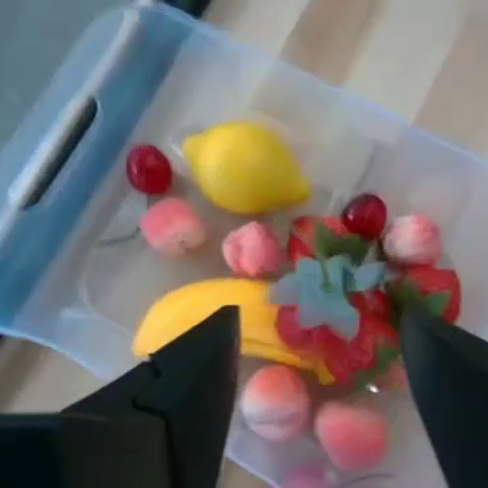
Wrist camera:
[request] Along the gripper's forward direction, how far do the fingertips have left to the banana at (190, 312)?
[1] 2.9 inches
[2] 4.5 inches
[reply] [1]
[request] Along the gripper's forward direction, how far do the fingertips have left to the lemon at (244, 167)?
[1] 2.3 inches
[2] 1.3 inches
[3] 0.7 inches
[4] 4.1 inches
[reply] [4]
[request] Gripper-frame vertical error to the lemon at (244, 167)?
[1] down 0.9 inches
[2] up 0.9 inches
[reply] [2]
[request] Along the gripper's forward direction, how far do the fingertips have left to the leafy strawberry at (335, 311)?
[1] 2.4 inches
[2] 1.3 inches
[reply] [1]
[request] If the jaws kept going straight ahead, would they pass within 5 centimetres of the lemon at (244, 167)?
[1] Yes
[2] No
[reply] [1]
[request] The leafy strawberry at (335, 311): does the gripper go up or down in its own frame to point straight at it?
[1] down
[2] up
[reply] [1]
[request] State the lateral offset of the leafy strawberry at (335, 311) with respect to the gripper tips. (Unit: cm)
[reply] Right 1.1 centimetres
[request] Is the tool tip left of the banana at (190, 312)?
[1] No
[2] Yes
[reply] [1]
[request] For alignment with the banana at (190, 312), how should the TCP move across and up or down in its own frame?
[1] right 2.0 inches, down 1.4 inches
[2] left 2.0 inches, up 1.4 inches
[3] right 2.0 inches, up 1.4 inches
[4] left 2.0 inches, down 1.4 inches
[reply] [4]
